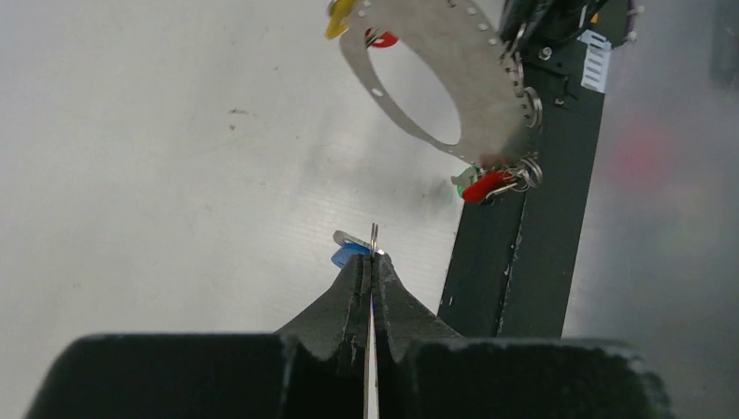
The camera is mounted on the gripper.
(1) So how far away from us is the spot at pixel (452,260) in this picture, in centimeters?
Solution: The depth is 39.4cm.
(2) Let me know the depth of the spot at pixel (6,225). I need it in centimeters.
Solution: Close to 35.0cm.
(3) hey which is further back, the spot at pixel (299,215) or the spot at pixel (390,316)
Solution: That would be the spot at pixel (299,215).
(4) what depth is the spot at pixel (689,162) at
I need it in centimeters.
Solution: About 44.5cm from the camera.
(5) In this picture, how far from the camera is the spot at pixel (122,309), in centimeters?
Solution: Roughly 35.1cm.
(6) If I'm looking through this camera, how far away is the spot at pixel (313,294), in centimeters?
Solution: Close to 37.1cm.
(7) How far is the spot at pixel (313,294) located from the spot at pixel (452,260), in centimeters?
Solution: It's about 13.7cm.
